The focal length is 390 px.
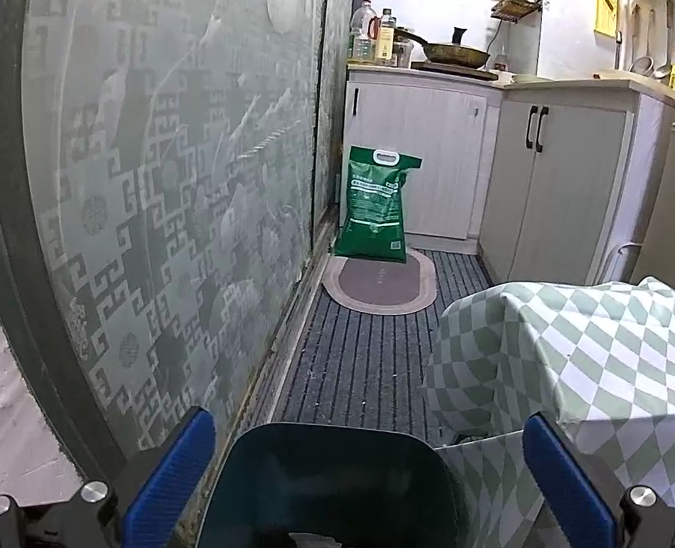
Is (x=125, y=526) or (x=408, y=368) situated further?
(x=408, y=368)

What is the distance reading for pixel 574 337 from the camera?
0.275 metres

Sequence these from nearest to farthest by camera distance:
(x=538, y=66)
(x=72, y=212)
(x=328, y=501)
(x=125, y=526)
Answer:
(x=125, y=526) < (x=72, y=212) < (x=328, y=501) < (x=538, y=66)

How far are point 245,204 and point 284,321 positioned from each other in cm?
36.3

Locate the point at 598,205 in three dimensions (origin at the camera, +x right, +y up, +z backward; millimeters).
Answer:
(504, 144, -623)

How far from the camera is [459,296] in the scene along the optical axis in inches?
49.50

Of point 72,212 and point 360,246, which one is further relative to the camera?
point 360,246

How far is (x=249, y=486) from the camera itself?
0.385 m

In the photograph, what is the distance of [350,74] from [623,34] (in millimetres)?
1119

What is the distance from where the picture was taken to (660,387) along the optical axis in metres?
0.209

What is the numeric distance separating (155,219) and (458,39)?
1.673 meters

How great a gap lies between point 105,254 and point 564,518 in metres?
0.301

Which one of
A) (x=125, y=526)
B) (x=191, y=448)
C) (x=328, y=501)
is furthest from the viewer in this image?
(x=328, y=501)

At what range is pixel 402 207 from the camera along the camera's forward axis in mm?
1533

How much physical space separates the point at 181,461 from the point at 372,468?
37.4 cm

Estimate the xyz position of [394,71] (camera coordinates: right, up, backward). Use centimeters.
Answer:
(20.0, 76.7, -129.7)

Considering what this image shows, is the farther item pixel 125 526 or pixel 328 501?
pixel 328 501

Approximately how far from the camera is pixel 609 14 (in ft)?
3.280

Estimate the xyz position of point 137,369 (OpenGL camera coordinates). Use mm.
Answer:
(-177, -80, -299)

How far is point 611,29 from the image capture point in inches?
40.32

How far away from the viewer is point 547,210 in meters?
0.872

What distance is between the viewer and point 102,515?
0.060 metres

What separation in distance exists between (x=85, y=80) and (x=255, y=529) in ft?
1.660
